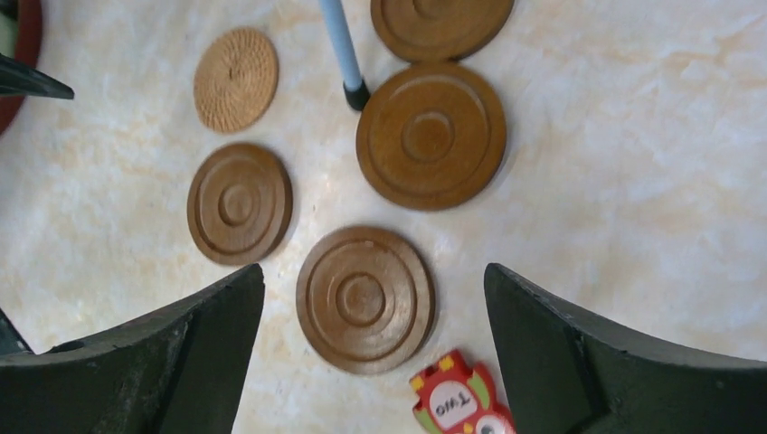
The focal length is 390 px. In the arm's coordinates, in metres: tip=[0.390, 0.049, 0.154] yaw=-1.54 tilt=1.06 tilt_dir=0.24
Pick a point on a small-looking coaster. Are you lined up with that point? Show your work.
Small-looking coaster: at (241, 193)
Where the gripper would land if lowered vertically: (446, 276)
Gap right in the image ≈ -0.179 m
Gap up in the image ≈ 0.073 m
Image right, in the arm's axes = (cos(yaw), sin(yaw)) = (cos(-1.54), sin(-1.54)) = (0.031, -1.000)
Image up, in the arm's axes = (-sin(yaw), cos(yaw)) = (1.000, 0.031)
Move = gap right × image right + gap up × image up = -0.179 × (0.031, -1.000) + 0.073 × (1.000, 0.031) = (0.067, 0.181) m
New position = tip + move = (0.390, 0.049) + (0.067, 0.181) = (0.457, 0.230) m
Distance to move = √(0.067² + 0.181²) = 0.193 m
Lined up (within 0.02 m)? 0.193 ≥ 0.02, so no
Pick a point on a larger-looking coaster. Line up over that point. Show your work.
Larger-looking coaster: at (430, 31)
Where the gripper would land if lowered vertically: (446, 276)
Gap right in the image ≈ -0.004 m
Gap up in the image ≈ 0.180 m
Image right, in the arm's axes = (cos(yaw), sin(yaw)) = (cos(-1.54), sin(-1.54)) = (0.031, -1.000)
Image up, in the arm's axes = (-sin(yaw), cos(yaw)) = (1.000, 0.031)
Move = gap right × image right + gap up × image up = -0.004 × (0.031, -1.000) + 0.180 × (1.000, 0.031) = (0.180, 0.010) m
New position = tip + move = (0.390, 0.049) + (0.180, 0.010) = (0.570, 0.059) m
Distance to move = √(0.180² + 0.010²) = 0.180 m
Already lined up (within 0.02 m)? 0.180 ≥ 0.02, so no
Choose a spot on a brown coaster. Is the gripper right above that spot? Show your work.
Brown coaster: at (365, 291)
Where the gripper would land if lowered vertically: (446, 276)
Gap right in the image ≈ -0.060 m
Gap up in the image ≈ -0.011 m
Image right, in the arm's axes = (cos(yaw), sin(yaw)) = (cos(-1.54), sin(-1.54)) = (0.031, -1.000)
Image up, in the arm's axes = (-sin(yaw), cos(yaw)) = (1.000, 0.031)
Move = gap right × image right + gap up × image up = -0.060 × (0.031, -1.000) + (-0.011) × (1.000, 0.031) = (-0.013, 0.060) m
New position = tip + move = (0.390, 0.049) + (-0.013, 0.060) = (0.377, 0.109) m
Distance to move = √((-0.013)² + 0.060²) = 0.061 m
Lined up (within 0.02 m)? 0.061 ≥ 0.02, so no
